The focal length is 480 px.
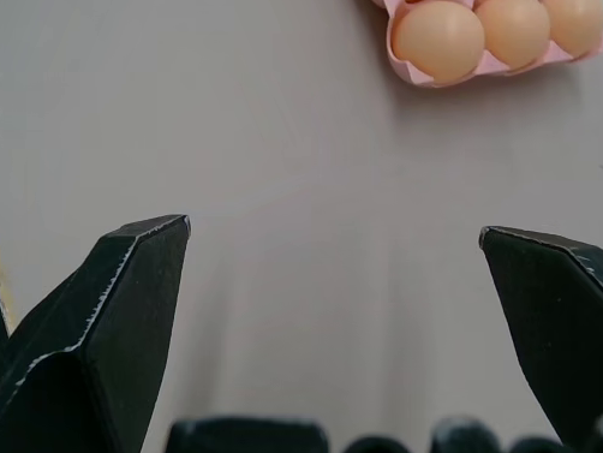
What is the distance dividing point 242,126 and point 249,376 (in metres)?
0.105

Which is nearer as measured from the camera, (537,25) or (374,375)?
(374,375)

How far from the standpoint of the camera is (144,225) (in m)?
0.090

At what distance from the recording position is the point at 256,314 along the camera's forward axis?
18.4 cm

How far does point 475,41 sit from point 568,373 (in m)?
0.182

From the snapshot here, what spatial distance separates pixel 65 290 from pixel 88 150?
0.144 m

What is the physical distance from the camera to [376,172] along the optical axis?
221 mm

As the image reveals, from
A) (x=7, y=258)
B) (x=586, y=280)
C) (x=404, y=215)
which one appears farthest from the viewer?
(x=404, y=215)

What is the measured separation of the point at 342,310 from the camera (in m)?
0.194

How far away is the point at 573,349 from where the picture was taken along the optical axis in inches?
2.87

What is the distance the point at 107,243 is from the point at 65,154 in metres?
0.138

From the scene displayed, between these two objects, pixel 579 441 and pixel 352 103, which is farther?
pixel 352 103

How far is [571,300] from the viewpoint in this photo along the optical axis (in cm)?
7.2

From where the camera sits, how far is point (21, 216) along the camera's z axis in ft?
0.589

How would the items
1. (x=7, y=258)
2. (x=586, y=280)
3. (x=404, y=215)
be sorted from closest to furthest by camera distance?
(x=586, y=280)
(x=7, y=258)
(x=404, y=215)

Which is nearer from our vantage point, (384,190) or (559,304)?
(559,304)

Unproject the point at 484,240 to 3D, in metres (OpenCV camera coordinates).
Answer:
(0.040, 0.003, 0.104)

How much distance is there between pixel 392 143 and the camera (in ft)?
0.751

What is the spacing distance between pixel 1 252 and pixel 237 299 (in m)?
0.088

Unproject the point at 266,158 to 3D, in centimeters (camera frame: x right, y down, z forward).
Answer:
(-1.5, -3.0, 20.7)

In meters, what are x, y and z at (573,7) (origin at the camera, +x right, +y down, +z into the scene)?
(0.142, -0.114, 0.239)

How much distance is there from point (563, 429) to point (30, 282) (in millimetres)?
170

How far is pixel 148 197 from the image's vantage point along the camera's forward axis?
0.624 ft
